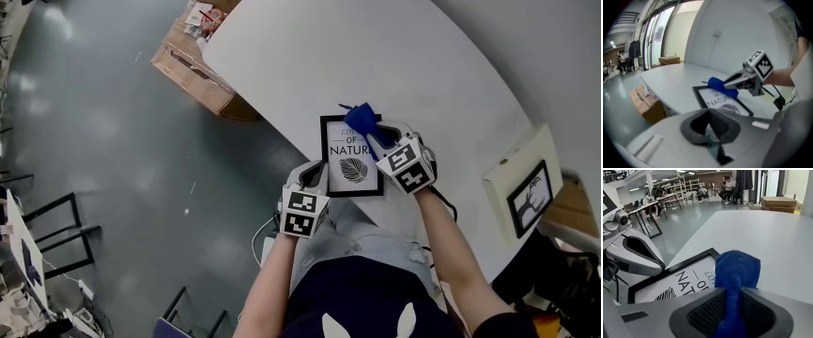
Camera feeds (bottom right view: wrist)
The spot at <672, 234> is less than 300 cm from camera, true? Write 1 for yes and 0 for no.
1
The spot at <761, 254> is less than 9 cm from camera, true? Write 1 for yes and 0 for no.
0
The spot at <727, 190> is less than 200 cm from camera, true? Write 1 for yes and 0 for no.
0
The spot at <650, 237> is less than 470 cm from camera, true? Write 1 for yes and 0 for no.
1
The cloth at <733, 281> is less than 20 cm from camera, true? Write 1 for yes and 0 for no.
1
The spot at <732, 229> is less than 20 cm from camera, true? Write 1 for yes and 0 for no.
0
